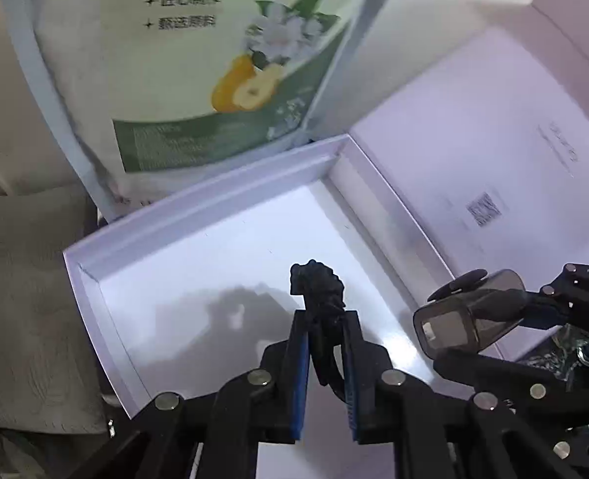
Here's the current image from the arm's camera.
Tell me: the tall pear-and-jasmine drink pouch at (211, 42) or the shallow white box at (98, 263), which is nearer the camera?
the tall pear-and-jasmine drink pouch
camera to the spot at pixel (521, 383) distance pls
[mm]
82 millimeters
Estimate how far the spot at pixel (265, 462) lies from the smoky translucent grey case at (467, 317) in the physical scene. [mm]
164 millimeters
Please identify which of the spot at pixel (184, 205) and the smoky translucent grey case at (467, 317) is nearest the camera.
the smoky translucent grey case at (467, 317)
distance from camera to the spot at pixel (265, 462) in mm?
168 millimeters
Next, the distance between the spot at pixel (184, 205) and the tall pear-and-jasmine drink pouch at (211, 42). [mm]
106 millimeters
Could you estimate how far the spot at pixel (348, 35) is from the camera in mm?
151 millimeters
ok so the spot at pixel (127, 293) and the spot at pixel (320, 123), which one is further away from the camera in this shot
the spot at pixel (320, 123)
